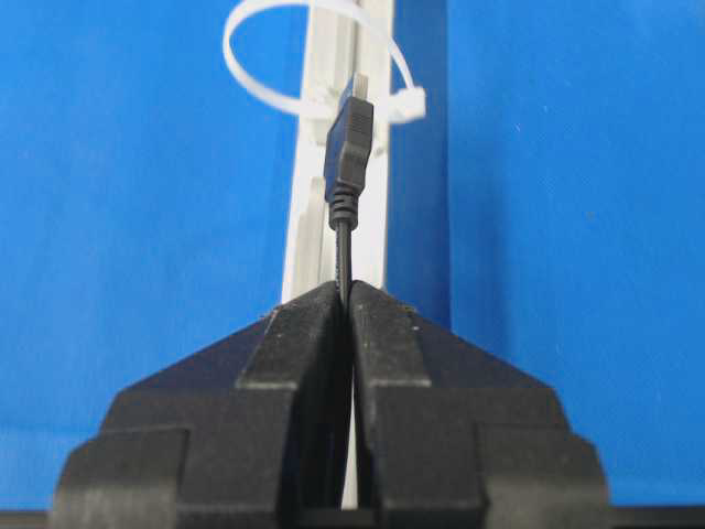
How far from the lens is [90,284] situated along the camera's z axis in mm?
229

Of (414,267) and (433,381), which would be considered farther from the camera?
(414,267)

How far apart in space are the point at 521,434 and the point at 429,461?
1.0 centimetres

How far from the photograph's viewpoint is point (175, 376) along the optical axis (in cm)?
8.5

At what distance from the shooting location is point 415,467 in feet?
0.222

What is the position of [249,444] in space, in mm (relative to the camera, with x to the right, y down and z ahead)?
(-10, 16, 69)

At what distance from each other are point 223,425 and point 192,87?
215 millimetres

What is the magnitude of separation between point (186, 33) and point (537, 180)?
0.144 meters

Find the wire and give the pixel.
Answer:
(344, 248)

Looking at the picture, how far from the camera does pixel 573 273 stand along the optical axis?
0.766 feet

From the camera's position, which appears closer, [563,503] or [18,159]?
[563,503]

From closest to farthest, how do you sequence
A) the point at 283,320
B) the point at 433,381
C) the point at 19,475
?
the point at 433,381 < the point at 283,320 < the point at 19,475

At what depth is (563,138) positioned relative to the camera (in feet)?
0.844

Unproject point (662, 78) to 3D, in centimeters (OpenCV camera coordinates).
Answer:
(11.9, -7.4, 27.0)

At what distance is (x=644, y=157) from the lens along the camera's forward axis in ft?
0.835

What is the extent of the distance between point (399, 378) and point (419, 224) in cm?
15.9

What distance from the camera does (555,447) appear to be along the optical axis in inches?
2.75

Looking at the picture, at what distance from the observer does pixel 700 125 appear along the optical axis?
0.261m
